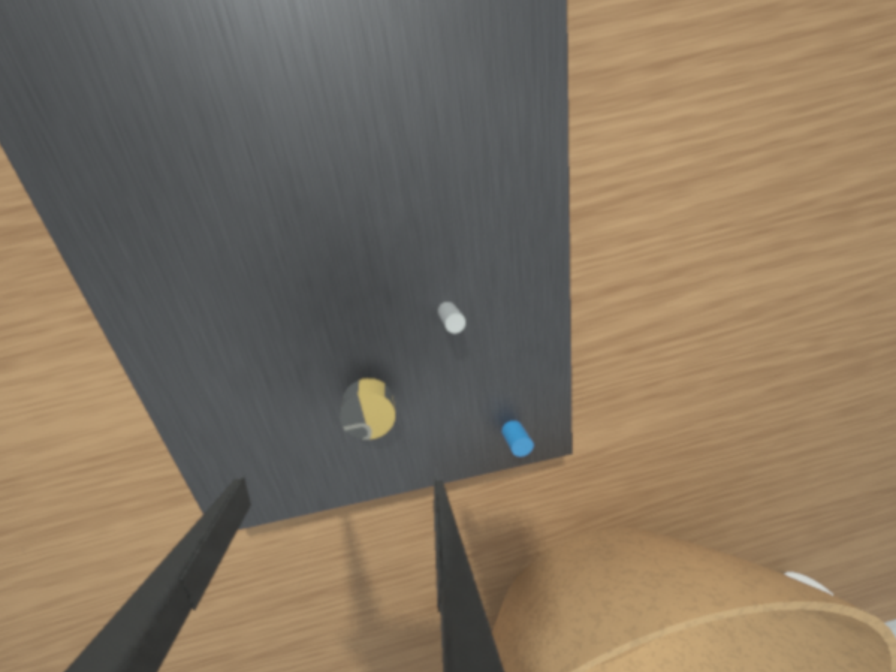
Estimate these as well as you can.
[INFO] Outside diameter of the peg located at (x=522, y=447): 1.0 centimetres
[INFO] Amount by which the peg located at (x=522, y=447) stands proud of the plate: 1.3 centimetres
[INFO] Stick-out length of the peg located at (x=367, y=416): 1.2 centimetres
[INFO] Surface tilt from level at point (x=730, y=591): 68°
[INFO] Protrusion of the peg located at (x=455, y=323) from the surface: 1.6 centimetres
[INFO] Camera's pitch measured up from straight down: 24°
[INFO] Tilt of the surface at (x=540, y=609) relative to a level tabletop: 57°
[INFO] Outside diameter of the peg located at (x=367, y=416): 2.2 centimetres
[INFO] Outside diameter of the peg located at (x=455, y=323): 0.7 centimetres
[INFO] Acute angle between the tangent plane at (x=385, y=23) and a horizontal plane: 0°
